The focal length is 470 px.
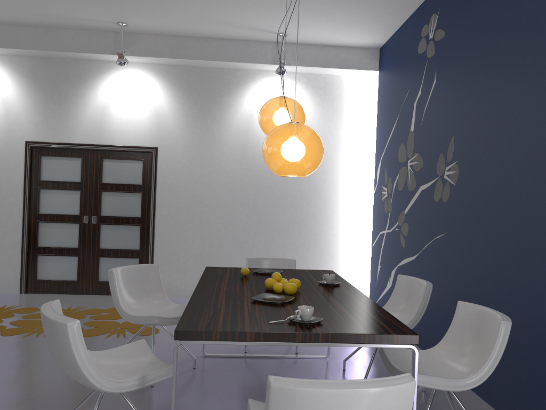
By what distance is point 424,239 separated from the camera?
15.1 feet

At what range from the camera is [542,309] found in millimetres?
2812

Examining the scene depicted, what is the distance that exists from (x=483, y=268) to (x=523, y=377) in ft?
2.66

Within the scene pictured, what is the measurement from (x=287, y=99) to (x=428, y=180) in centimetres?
187

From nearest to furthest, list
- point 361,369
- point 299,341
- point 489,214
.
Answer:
1. point 299,341
2. point 489,214
3. point 361,369

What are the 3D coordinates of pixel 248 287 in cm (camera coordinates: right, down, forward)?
(-17, 56, 323)

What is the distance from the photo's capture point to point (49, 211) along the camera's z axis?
644 cm

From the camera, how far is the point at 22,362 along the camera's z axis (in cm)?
381

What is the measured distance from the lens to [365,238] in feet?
22.1

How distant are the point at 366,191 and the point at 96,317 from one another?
3.88 meters

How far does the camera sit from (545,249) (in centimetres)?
280

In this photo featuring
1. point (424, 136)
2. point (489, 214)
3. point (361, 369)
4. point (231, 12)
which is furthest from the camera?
point (231, 12)

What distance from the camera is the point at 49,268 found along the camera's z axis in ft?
21.2

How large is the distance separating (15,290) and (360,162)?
16.5 ft

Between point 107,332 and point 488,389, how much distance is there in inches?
137

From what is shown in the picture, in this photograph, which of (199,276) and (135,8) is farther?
(199,276)

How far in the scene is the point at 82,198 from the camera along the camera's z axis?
646cm

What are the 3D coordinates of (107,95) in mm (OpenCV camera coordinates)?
(-2251, -1487, 6450)

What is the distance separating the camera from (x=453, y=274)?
397cm

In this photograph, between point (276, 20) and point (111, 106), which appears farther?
point (111, 106)

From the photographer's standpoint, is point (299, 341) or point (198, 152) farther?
point (198, 152)

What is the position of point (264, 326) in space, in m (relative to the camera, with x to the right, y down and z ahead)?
(-0.04, 0.57, 2.24)

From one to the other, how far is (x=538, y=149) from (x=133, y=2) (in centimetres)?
435
